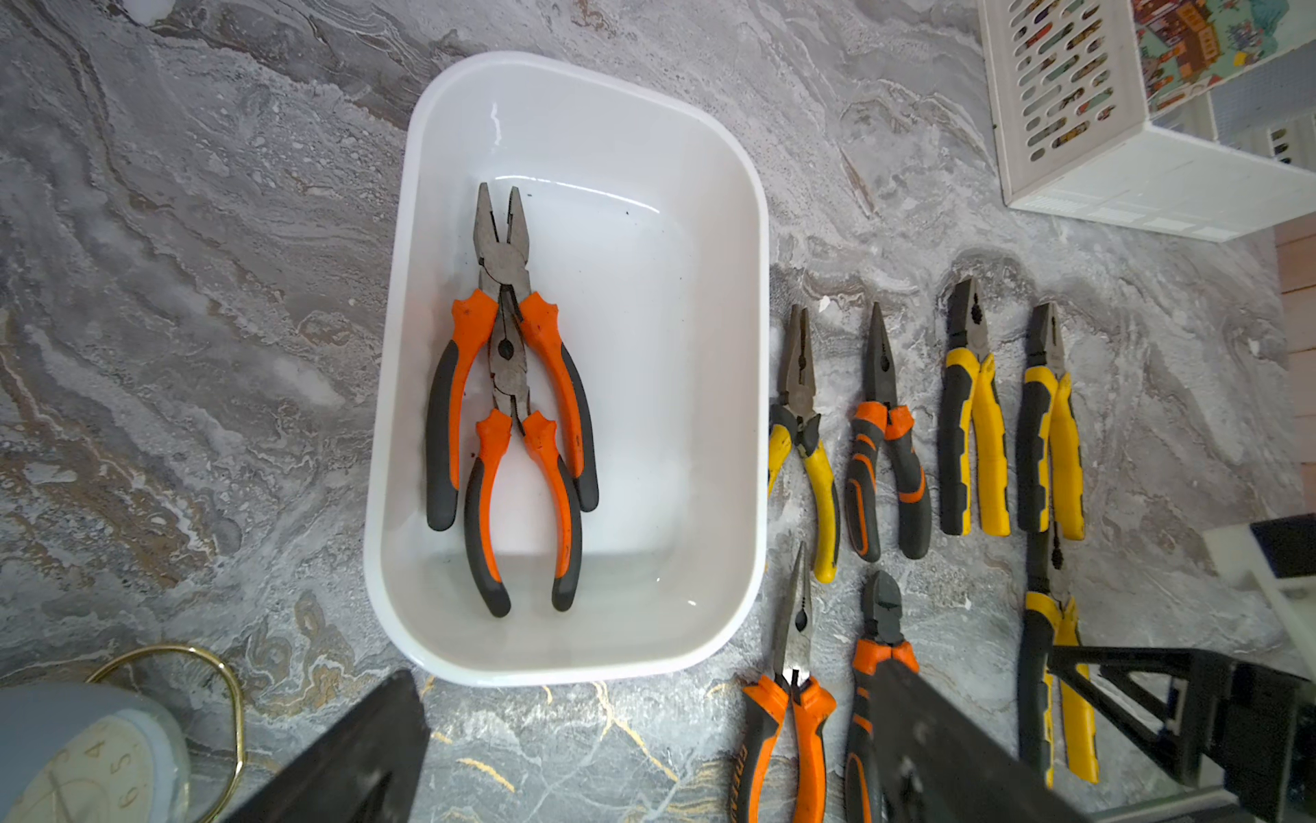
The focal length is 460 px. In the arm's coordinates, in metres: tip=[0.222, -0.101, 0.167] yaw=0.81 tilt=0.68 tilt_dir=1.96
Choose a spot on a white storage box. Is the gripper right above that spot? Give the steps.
White storage box: at (641, 193)
Going straight down, the gripper lands at: (559, 573)
Gap right in the image ≈ 0.045 m
Gap up in the image ≈ 0.202 m
Image right, in the arm's axes = (cos(yaw), sin(yaw)) = (cos(0.81), sin(0.81)) = (0.689, 0.724)
Image up, in the arm's axes = (-sin(yaw), cos(yaw)) = (-0.724, 0.689)
Move = gap right × image right + gap up × image up = 0.045 × (0.689, 0.724) + 0.202 × (-0.724, 0.689) = (-0.115, 0.172) m
Target = tip + move = (0.222, -0.101) + (-0.115, 0.172) = (0.107, 0.071) m
Length of the move = √((-0.115)² + 0.172²) = 0.207 m
Lined up (within 0.02 m)? 0.207 ≥ 0.02, so no
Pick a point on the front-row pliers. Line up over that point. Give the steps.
Front-row pliers: at (783, 690)
Going straight down, the gripper lands at: (559, 573)
Gap right in the image ≈ 0.125 m
Gap up in the image ≈ -0.066 m
Image right, in the arm's axes = (cos(yaw), sin(yaw)) = (cos(0.81), sin(0.81)) = (0.689, 0.724)
Image up, in the arm's axes = (-sin(yaw), cos(yaw)) = (-0.724, 0.689)
Move = gap right × image right + gap up × image up = 0.125 × (0.689, 0.724) + (-0.066) × (-0.724, 0.689) = (0.134, 0.045) m
Target = tip + move = (0.222, -0.101) + (0.134, 0.045) = (0.356, -0.056) m
Length of the move = √(0.134² + 0.045²) = 0.141 m
Lined up before moving (within 0.02 m)? 0.141 ≥ 0.02, so no
